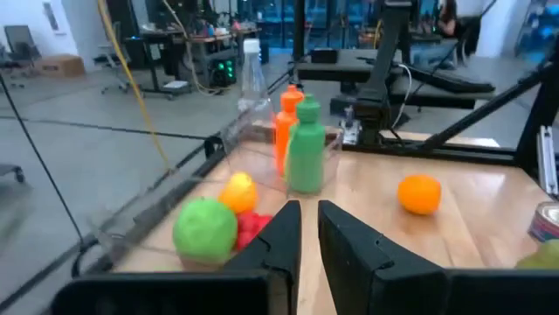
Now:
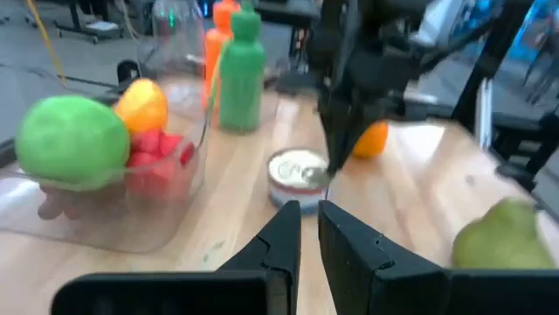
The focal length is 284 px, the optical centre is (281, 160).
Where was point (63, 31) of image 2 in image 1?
[146, 93]
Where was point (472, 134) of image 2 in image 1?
[537, 180]
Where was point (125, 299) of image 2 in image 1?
on the gripper
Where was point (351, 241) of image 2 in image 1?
on the gripper
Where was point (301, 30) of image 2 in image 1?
[348, 82]
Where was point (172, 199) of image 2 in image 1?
hidden
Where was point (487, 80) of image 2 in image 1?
[546, 127]
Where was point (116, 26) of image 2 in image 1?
[186, 83]
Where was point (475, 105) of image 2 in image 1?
[536, 150]
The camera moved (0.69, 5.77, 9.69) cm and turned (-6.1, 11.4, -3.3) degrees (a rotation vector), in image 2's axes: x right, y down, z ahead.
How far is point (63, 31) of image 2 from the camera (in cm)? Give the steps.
In image 1: (146, 93)
Lens distortion: small
Without the rotation = (146, 93) rotated by (6.1, -11.4, 3.3) degrees = (68, 38)
Disparity in y = 38 - 31 = 7 px, too small to triangulate
Depth by eye: about 371.1 cm
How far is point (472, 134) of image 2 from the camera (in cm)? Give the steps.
In image 1: (537, 180)
Lens distortion: small
Without the rotation = (537, 180) rotated by (6.1, -11.4, 3.3) degrees = (448, 160)
Disparity in y = 160 - 134 = 26 px
Pixels from centre = 160 - 160 = 0 px
Depth = (focal length * move down - pixels from centre * move ahead) / disparity = (284 * 5.77 - 0 * 9.69) / 26 = (1638.68 - 0) / 26 = 1638.68 / 26 = 63.0 cm
